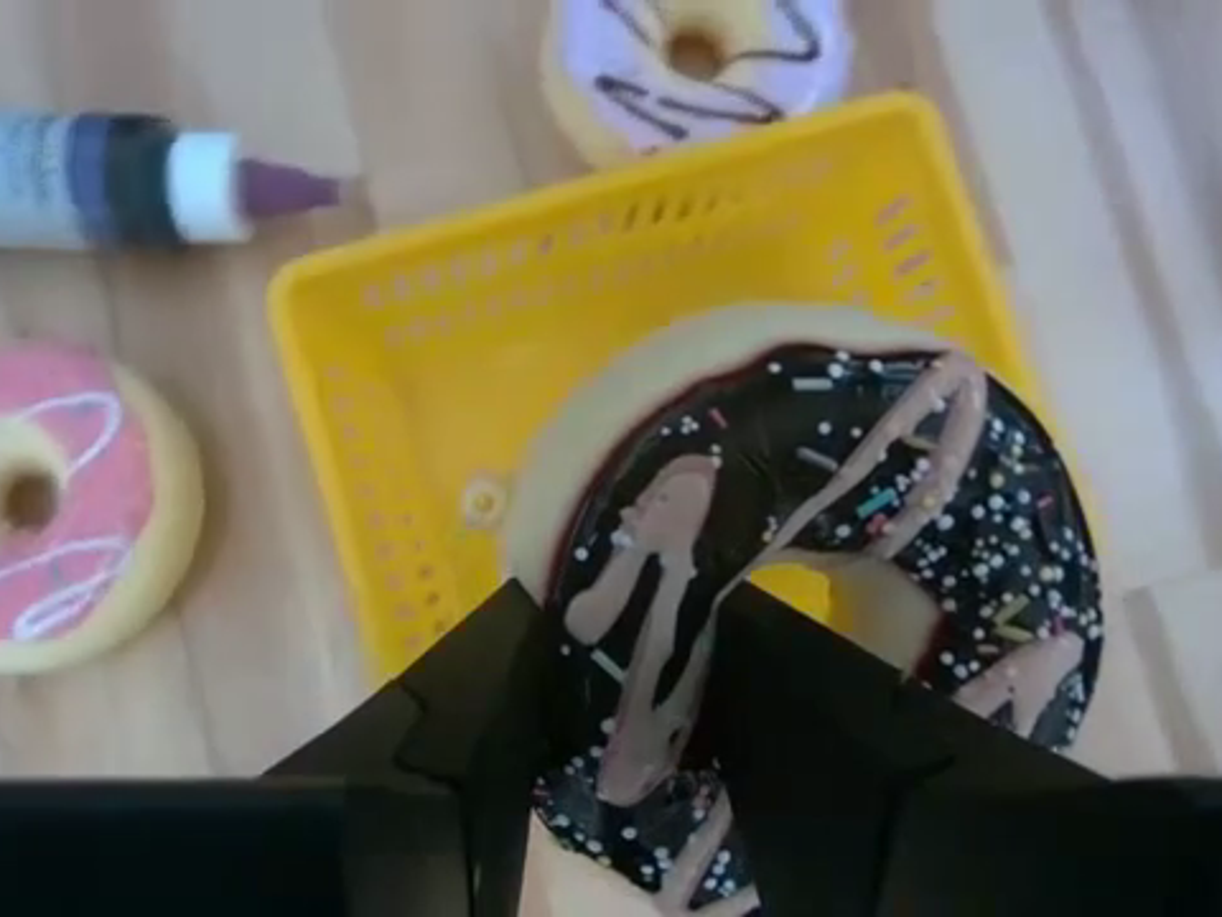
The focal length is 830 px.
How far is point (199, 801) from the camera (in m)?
0.034
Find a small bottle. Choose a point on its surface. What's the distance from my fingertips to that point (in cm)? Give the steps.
Where the fingertips would meet: pixel (629, 610), depth ≈ 11.0 cm
Small bottle: pixel (36, 177), depth ≈ 19.5 cm
Forward = object depth - fingertip depth = 19.5 - 11.0 = 8.5 cm
Right of the fingertips ≈ -13.3 cm
Down from the fingertips ≈ -8.8 cm
Distance = √(forward² + right² + down²) = √(8.5² + (-13.3)² + (-8.8)²) = 18.1 cm
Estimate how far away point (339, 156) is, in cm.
23.3
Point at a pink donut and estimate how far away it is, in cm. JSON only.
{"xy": [14, 510], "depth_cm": 20.4}
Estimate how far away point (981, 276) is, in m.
0.181
